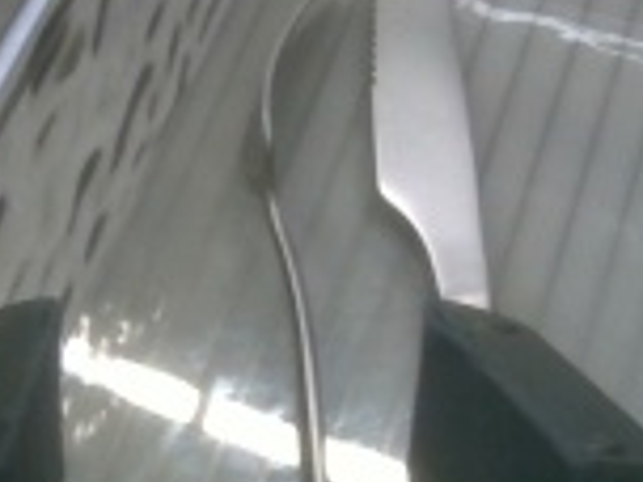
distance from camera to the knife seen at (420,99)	0.218 m
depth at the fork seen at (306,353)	0.193 m
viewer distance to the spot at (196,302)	0.196 m
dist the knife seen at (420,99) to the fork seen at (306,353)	0.065 m
